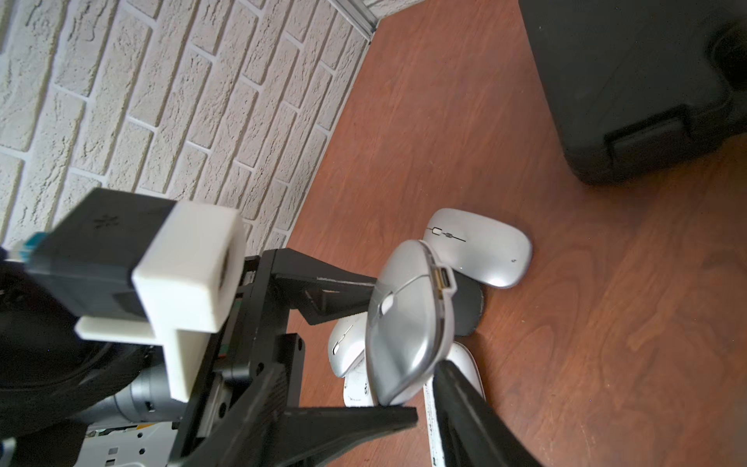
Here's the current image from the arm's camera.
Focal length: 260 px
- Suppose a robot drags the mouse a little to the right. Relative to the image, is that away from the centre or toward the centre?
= away from the centre
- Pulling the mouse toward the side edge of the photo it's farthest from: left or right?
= left
